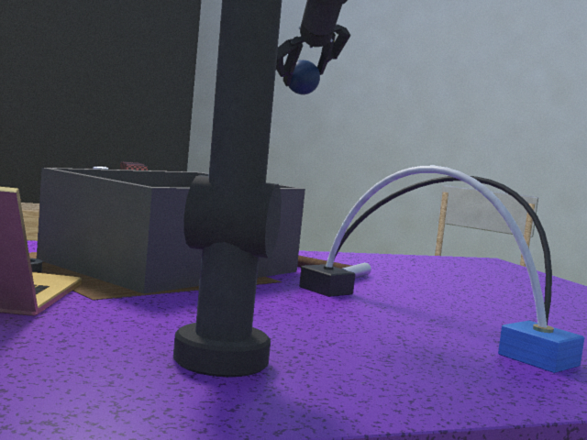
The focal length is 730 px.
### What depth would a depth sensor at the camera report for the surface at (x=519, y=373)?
0.95 m

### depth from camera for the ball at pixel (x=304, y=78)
1.19 m

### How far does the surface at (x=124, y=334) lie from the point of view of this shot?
0.95 m

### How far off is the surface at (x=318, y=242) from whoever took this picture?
5.09 m

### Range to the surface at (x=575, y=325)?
1.26 m

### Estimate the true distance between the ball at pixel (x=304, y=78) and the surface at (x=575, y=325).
0.63 m

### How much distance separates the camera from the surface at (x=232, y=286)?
0.83 m

